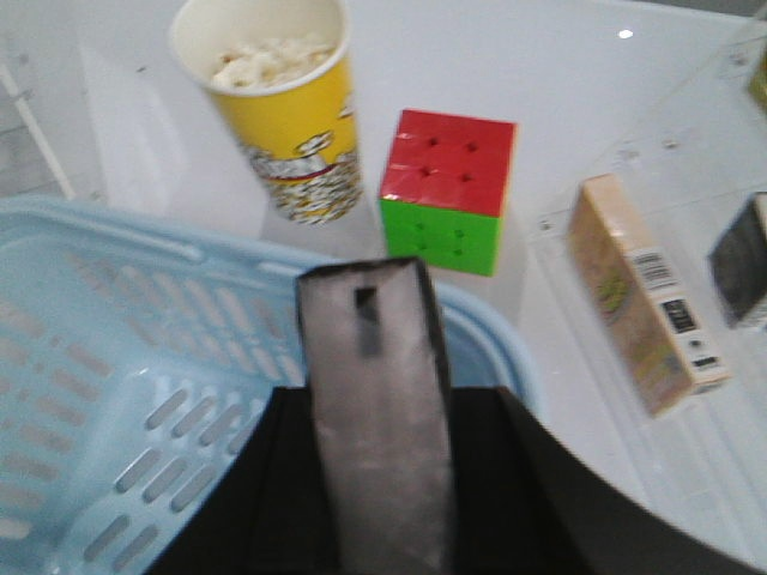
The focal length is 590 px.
### How long is the tan box at x=672, y=358 in reality?
A) 15.4 centimeters B) 5.6 centimeters C) 9.3 centimeters
A

